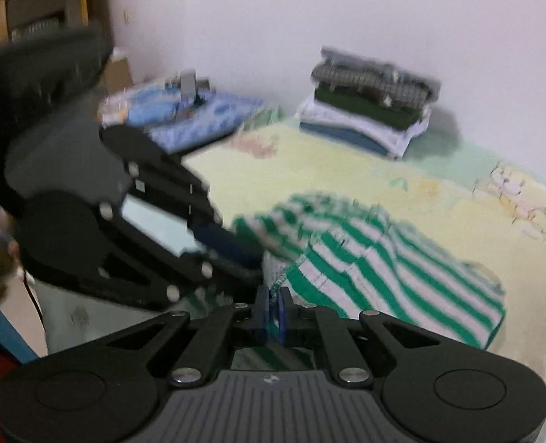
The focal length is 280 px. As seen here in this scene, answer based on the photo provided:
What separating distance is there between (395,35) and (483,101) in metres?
0.25

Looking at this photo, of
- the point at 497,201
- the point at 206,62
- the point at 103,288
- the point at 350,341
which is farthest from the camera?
the point at 206,62

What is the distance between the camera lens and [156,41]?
1.13 m

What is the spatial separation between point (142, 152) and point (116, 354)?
11.9 cm

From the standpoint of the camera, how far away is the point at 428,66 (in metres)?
0.51

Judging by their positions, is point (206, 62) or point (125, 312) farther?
point (206, 62)

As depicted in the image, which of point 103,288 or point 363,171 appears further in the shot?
point 363,171

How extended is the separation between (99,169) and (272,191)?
0.24 metres

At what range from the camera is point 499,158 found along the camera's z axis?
418 millimetres

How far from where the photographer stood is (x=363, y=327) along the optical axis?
8.2cm

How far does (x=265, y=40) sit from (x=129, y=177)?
832 mm

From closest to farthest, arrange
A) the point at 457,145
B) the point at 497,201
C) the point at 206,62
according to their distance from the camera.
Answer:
the point at 497,201 < the point at 457,145 < the point at 206,62

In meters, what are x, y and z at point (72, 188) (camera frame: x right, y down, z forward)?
(-0.084, -0.014, 0.099)

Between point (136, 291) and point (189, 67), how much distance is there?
123.1cm

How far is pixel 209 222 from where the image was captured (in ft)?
0.52

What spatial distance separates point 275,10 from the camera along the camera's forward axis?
0.68 m

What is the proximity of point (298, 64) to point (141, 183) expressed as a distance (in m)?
0.76

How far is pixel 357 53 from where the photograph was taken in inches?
23.96

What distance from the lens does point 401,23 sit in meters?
0.49

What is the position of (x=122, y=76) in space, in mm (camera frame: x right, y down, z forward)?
(-752, -734, 1164)

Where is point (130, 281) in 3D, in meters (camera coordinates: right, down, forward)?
(-0.057, 0.024, 0.103)

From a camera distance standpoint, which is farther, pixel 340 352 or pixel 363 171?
pixel 363 171

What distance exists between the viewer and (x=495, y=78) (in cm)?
40.8
